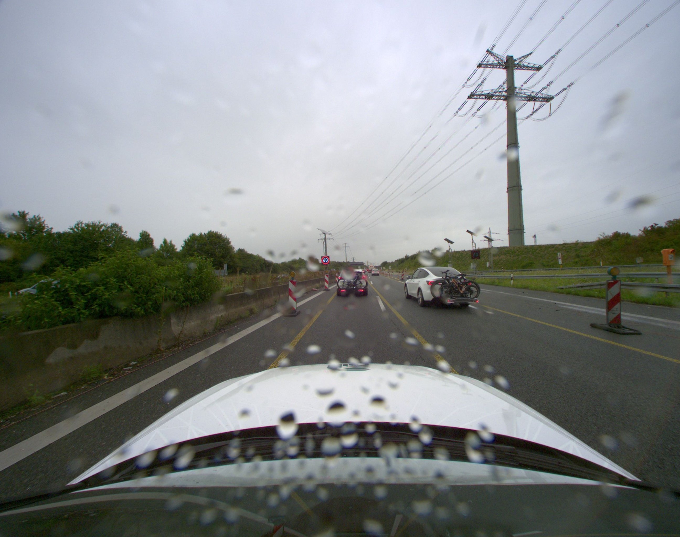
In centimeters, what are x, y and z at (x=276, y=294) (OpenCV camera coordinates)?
(-313, 125, 1176)

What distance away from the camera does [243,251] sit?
2977 inches

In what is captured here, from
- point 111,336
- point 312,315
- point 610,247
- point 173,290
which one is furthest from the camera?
point 610,247

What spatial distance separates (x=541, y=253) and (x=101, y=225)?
84.7 meters

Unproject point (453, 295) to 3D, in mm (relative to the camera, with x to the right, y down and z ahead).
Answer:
(3597, 935, 8403)

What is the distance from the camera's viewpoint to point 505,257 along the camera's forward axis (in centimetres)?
5737

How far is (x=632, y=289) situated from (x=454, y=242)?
31.5 meters

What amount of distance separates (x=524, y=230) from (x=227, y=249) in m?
78.8

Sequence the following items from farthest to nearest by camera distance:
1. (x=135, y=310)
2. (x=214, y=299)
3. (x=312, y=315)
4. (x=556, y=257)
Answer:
(x=556, y=257), (x=312, y=315), (x=214, y=299), (x=135, y=310)

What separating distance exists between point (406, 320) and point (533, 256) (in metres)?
58.3

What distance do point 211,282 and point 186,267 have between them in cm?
71

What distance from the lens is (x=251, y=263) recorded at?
72.5 metres

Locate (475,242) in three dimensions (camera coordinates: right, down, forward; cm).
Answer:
(1719, -315, 3353)

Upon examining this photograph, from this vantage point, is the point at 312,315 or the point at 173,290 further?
the point at 312,315

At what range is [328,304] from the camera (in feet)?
37.1

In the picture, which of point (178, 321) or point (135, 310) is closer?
point (135, 310)

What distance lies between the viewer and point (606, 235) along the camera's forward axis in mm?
47272

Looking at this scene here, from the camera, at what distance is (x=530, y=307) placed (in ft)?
30.9

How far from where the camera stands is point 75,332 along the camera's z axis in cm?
362

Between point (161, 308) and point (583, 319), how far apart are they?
401 inches

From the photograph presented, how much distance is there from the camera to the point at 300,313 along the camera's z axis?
28.8ft

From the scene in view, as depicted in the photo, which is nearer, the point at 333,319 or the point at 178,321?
the point at 178,321

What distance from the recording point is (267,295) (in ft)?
35.2
